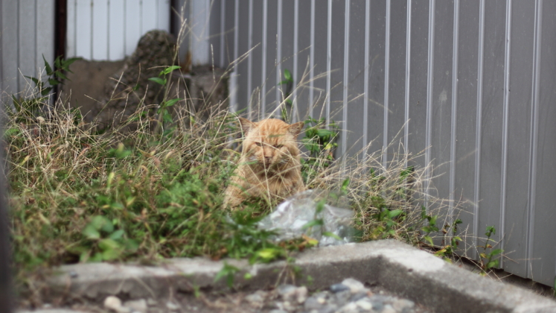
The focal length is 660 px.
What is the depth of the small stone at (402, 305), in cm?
261.1
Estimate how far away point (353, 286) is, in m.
2.676
